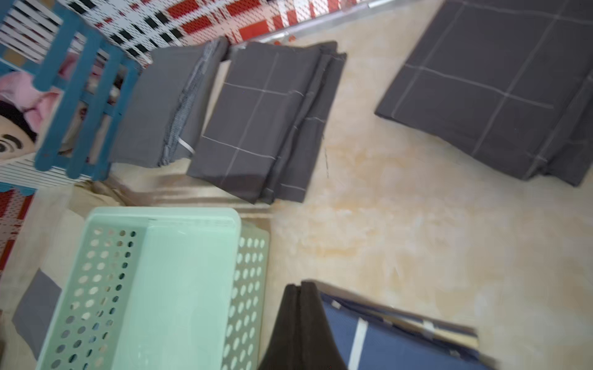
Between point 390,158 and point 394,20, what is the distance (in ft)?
0.678

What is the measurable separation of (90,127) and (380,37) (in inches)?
22.09

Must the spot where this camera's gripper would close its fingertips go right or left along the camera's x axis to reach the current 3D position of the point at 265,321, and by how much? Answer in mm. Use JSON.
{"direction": "left", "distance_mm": 37}

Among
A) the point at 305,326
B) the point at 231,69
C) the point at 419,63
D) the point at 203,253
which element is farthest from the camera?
the point at 231,69

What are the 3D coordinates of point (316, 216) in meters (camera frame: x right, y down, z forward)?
(0.025, 0.038, 0.258)

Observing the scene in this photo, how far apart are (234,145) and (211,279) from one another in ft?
0.594

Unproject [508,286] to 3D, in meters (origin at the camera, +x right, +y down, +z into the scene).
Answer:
(0.187, 0.085, 0.182)

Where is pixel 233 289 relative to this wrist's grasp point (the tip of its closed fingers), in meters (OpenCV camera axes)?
(-0.058, 0.041, 0.098)

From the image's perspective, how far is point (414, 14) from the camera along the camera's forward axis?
0.297 meters

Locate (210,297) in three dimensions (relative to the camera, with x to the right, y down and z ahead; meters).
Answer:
(-0.114, 0.142, 0.277)

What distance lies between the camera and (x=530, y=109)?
19.8 cm

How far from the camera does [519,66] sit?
210mm

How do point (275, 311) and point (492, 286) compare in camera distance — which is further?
point (275, 311)

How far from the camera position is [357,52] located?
310 millimetres

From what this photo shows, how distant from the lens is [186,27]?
402 millimetres

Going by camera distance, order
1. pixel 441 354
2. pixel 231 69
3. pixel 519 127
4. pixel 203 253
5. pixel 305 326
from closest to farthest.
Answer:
pixel 305 326 → pixel 441 354 → pixel 519 127 → pixel 203 253 → pixel 231 69

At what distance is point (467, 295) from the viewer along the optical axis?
0.625 ft

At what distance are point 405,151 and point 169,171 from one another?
381 mm

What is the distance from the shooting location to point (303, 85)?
297mm

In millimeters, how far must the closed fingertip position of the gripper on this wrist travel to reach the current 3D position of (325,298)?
146

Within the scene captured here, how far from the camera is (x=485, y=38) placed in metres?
0.228

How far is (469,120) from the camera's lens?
214mm

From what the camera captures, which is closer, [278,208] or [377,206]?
[377,206]

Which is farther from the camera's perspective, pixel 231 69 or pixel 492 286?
pixel 231 69

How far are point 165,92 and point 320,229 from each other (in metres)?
0.385

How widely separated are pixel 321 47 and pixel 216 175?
0.242 m

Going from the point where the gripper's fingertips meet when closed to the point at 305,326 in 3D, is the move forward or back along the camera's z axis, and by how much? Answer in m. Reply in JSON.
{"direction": "back", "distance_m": 0.027}
